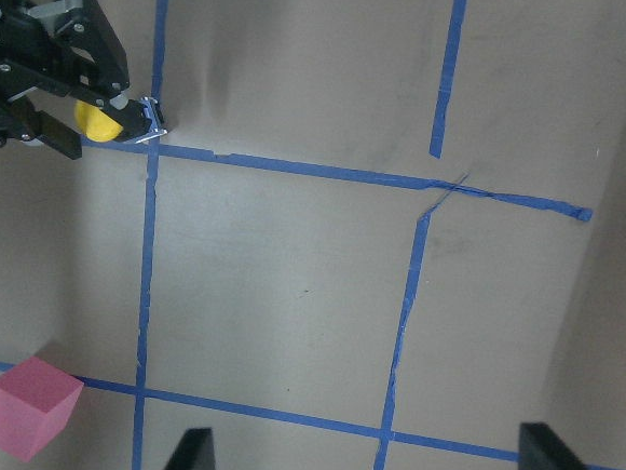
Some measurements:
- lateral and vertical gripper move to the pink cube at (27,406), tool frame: left by 27.9 cm; down by 10.4 cm
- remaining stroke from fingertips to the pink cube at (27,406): 27.0 cm
